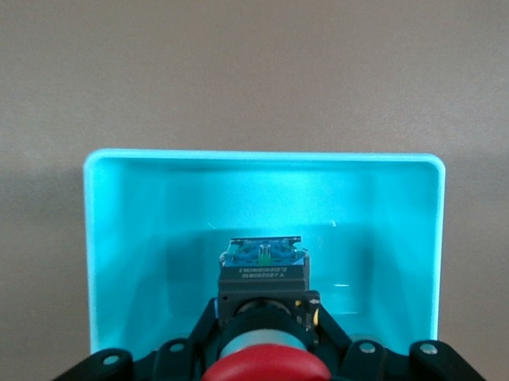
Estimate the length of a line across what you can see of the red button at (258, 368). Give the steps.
Physical span ≈ 3.1 cm
Edge pixels: (208, 368), (327, 368)
Span in the image = 327 - 208 = 119 px
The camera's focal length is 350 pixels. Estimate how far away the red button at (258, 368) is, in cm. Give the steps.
Depth = focal length * physical span / span in the image = 350 * 3.1 / 119 = 9.1 cm
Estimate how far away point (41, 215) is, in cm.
20.2
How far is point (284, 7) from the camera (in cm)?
20.0
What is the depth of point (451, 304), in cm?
21.9
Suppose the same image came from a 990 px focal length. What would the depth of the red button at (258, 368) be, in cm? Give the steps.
Depth = focal length * physical span / span in the image = 990 * 3.1 / 119 = 25.8 cm
